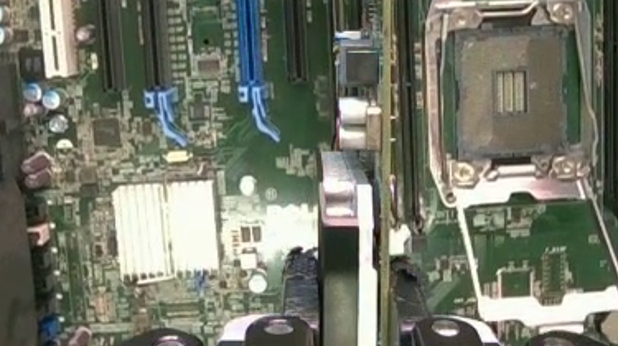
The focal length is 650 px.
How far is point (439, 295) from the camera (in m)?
0.303
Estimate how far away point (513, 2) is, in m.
0.289
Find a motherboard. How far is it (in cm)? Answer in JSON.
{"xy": [175, 37], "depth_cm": 28.6}
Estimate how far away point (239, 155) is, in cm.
29.2
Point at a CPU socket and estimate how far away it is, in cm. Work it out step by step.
Pixel: (508, 61)
Opposite edges: (505, 1), (514, 193)
Span in the image = √((514 - 505)² + (193 - 1)²) = 192 px
Actual span ≈ 8.6 cm
Depth = focal length · actual span / span in the image = 650 · 8.6 / 192 = 29.1 cm
